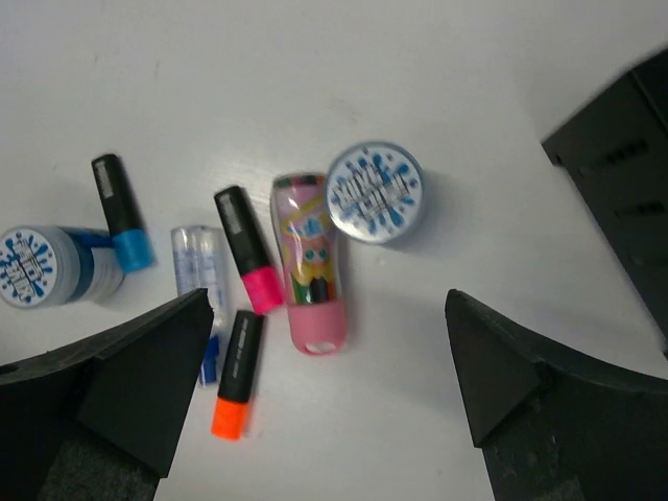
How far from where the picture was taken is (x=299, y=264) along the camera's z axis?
287 mm

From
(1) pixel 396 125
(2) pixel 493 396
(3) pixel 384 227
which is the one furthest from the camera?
(1) pixel 396 125

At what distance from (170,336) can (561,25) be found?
0.328 meters

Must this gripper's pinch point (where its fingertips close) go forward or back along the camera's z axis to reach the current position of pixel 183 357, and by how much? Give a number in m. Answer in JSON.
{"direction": "back", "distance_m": 0.025}

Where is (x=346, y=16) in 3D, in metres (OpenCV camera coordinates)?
(0.002, -0.183, 0.321)

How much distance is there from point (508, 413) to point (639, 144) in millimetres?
160

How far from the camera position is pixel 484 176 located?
30.2cm

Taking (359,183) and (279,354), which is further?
(279,354)

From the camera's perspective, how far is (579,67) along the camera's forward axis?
28.9cm

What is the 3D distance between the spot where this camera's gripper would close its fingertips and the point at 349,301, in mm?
175

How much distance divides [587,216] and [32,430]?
32.0cm

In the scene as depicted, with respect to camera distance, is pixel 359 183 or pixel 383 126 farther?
pixel 383 126

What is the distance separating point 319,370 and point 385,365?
5.3 cm

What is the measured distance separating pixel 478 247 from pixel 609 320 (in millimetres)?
103

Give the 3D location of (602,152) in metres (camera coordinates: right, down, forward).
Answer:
(0.140, -0.051, 0.219)

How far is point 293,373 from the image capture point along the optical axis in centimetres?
33.2

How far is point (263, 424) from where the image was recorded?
337 mm

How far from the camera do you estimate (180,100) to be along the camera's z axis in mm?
350

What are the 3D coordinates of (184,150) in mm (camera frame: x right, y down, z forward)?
(-136, -83, 349)

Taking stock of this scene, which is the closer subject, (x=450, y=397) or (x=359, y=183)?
(x=359, y=183)

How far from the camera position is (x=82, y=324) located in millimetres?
371

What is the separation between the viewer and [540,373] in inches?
3.06

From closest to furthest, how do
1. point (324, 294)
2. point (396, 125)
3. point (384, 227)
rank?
point (384, 227), point (324, 294), point (396, 125)

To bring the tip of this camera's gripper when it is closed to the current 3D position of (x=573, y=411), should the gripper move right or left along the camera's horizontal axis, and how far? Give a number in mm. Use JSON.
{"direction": "right", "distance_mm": 44}

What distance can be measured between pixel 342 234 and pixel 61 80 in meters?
0.301

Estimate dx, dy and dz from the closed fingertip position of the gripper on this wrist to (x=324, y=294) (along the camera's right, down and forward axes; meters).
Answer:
(-0.008, 0.014, 0.139)

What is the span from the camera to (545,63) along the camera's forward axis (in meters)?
0.293
